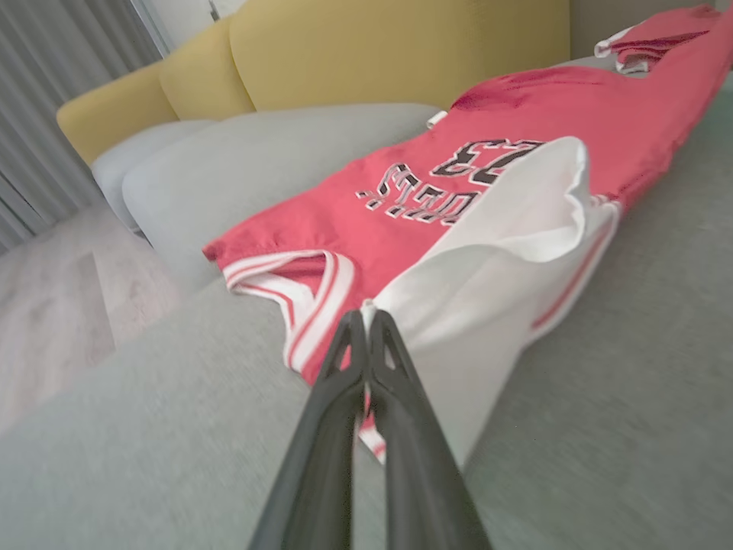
Please identify which of the spot at (453,155) and the spot at (702,224) is nearest the camera. Use a full sentence. Looking at the spot at (453,155) and the spot at (702,224), what sits nearer the lens is the spot at (702,224).
Depth to the spot at (418,99), please. Use a full sentence. The distance between the lens and the spot at (418,99) is 80.7 centimetres.
Give an estimate of the distance between the spot at (418,99) and the spot at (649,159). Use a full sentence. From the spot at (418,99) to the spot at (649,159) it is 66.3 centimetres.
Quick check: how far is the spot at (702,224) from the spot at (625,485)? Use a full sentence. The 3D distance between the spot at (702,224) and the spot at (625,485) comes to 16.1 centimetres.
